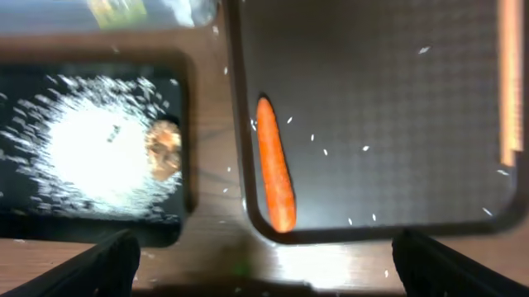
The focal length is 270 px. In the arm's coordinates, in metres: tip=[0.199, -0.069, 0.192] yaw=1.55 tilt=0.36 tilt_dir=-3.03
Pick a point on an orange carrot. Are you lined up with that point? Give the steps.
Orange carrot: at (279, 193)
Where the gripper would land: (275, 163)
Error right in the image ≈ 0.006 m
Error up in the image ≈ -0.032 m
Image right, in the arm's axes = (cos(yaw), sin(yaw)) = (cos(1.55), sin(1.55)) = (0.021, 1.000)
Image up, in the arm's axes = (-sin(yaw), cos(yaw)) = (-1.000, 0.021)
Move = error right × image right + error up × image up = 0.006 × (0.021, 1.000) + (-0.032) × (-1.000, 0.021) = (0.032, 0.005) m
New position = tip + move = (0.199, -0.069) + (0.032, 0.005) = (0.231, -0.064) m
Length of the move = √(0.032² + 0.005²) = 0.032 m
Lined up (within 0.02 m)? 0.032 ≥ 0.02, so no
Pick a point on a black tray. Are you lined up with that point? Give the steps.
Black tray: at (372, 68)
Where the gripper would land: (275, 163)
Error right in the image ≈ 0.099 m
Error up in the image ≈ 0.100 m
Image right, in the arm's axes = (cos(yaw), sin(yaw)) = (cos(1.55), sin(1.55)) = (0.021, 1.000)
Image up, in the arm's axes = (-sin(yaw), cos(yaw)) = (-1.000, 0.021)
Move = error right × image right + error up × image up = 0.099 × (0.021, 1.000) + 0.100 × (-1.000, 0.021) = (-0.098, 0.101) m
New position = tip + move = (0.199, -0.069) + (-0.098, 0.101) = (0.101, 0.032) m
Length of the move = √((-0.098)² + 0.101²) = 0.141 m
Lined up (within 0.02 m)? 0.141 ≥ 0.02, so no
